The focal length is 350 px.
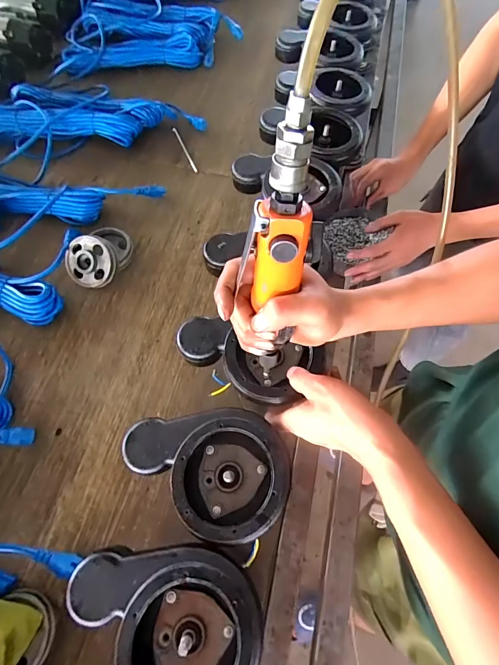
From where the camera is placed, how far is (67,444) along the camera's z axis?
557 millimetres

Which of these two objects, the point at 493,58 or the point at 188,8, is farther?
the point at 188,8

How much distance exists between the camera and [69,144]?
0.83 meters

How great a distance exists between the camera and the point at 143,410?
0.57 m

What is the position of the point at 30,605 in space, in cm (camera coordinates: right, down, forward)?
(-25.9, 32.5, 45.6)

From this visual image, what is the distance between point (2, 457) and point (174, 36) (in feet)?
3.58

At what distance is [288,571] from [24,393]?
1.583 ft

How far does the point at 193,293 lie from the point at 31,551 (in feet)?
1.41

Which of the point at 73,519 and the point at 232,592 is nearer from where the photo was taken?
the point at 232,592

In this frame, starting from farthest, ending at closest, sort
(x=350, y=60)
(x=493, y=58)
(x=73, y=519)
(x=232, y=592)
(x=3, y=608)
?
(x=350, y=60) → (x=493, y=58) → (x=73, y=519) → (x=3, y=608) → (x=232, y=592)

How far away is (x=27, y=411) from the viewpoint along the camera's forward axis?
0.58 meters

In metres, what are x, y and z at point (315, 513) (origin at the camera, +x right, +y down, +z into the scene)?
(0.233, 0.625, 1.238)

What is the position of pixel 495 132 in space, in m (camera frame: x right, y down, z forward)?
(0.442, -0.359, 0.593)

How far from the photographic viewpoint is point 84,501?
1.721 ft

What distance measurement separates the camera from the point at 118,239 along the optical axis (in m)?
0.71

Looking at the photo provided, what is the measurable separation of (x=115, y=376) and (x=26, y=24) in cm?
97.8

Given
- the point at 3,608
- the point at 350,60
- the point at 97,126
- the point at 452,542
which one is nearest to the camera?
the point at 452,542

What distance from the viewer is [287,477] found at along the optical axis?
0.36 metres

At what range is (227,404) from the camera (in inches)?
22.06

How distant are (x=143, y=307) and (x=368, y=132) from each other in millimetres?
960

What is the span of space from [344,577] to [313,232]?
18.29 inches

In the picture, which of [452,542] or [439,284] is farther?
[439,284]

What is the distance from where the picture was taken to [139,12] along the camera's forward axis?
1002 millimetres
